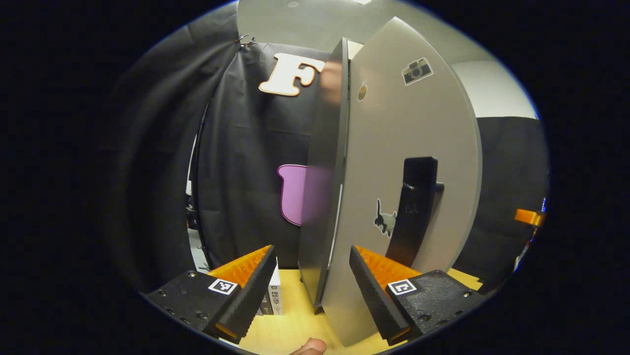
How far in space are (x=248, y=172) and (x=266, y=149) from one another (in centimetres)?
12.4

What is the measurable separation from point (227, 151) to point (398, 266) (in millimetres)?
629

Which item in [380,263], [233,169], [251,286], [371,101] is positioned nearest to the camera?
[251,286]

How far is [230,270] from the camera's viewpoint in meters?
0.085

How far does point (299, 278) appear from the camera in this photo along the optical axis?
606 millimetres

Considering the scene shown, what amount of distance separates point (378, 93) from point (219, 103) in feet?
1.874

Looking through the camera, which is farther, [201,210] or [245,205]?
[245,205]

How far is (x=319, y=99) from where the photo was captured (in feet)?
1.607

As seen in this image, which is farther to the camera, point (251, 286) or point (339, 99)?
point (339, 99)

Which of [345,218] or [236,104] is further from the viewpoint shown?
[236,104]

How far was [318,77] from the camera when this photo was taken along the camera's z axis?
0.568 meters

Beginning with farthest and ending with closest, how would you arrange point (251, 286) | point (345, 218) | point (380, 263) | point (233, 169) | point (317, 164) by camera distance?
point (233, 169), point (317, 164), point (345, 218), point (380, 263), point (251, 286)

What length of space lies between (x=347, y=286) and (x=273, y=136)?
598 mm

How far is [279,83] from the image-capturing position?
54.0 centimetres

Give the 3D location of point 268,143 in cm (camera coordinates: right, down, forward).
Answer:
(-17.6, -16.6, 58.6)

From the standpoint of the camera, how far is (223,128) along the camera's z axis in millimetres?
508

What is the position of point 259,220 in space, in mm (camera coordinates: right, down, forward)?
(-225, 191, 614)

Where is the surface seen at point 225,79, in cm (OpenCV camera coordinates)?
(-36.9, -48.4, 45.1)

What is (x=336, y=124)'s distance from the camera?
0.307 meters

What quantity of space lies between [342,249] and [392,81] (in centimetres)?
34.8

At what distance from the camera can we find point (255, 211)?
606 mm

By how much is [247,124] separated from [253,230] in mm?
496

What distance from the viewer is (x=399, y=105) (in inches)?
6.42
